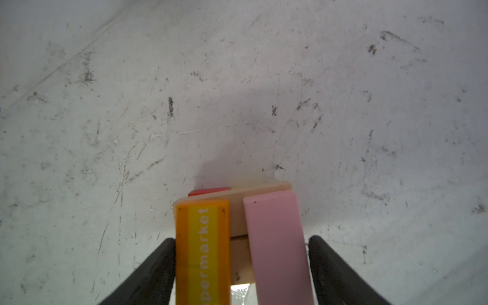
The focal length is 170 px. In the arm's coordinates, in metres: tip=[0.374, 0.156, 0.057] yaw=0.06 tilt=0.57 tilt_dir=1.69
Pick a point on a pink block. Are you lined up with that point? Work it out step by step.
Pink block: at (273, 219)
Going straight down, the gripper lands at: (239, 238)
Offset right in the picture ≈ 0.019 m
Offset up in the picture ≈ 0.013 m
Picture right, in the arm's axes = (cos(yaw), sin(yaw)) = (cos(0.06), sin(0.06)) = (0.998, 0.060)
Picture up, in the arm's axes = (-sin(yaw), cos(yaw)) = (-0.060, 0.998)
Move = offset right × picture right + offset up × picture up = 0.019 × (0.998, 0.060) + 0.013 × (-0.060, 0.998) = (0.018, 0.014) m
Goal = tip + move = (0.374, 0.156) + (0.018, 0.014) = (0.392, 0.170) m
Distance to move = √(0.018² + 0.014²) = 0.023 m
Lined up (within 0.02 m)? 0.023 ≥ 0.02, so no
